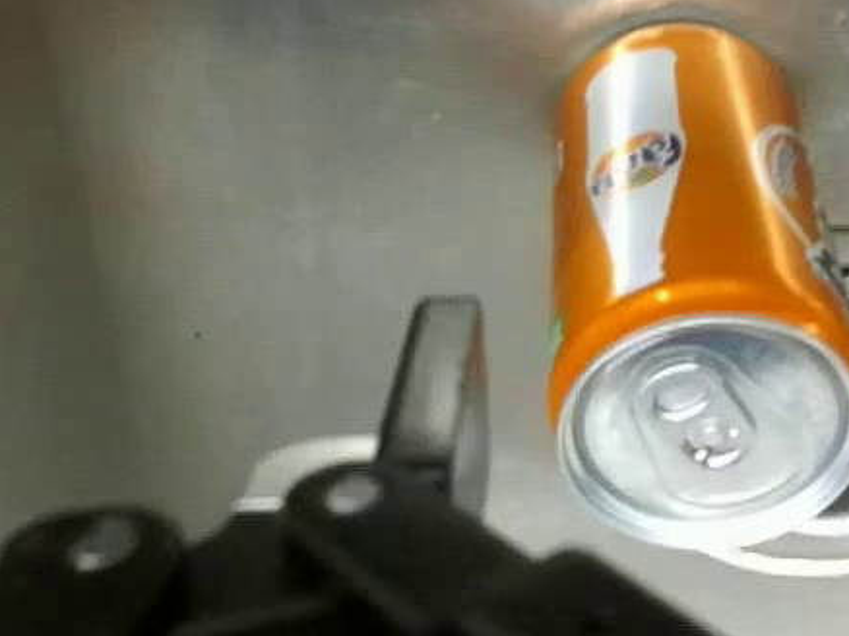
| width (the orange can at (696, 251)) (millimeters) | 54 |
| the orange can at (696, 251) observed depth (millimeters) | 244 |
